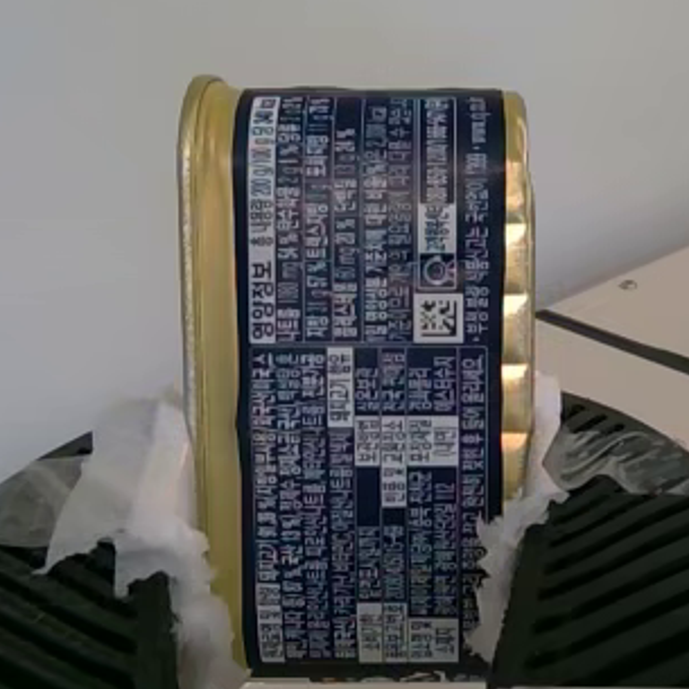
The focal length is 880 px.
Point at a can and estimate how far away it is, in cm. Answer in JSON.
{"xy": [378, 380], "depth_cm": 11.3}
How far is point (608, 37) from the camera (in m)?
0.692
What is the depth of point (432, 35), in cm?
59.8
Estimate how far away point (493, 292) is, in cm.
11.2
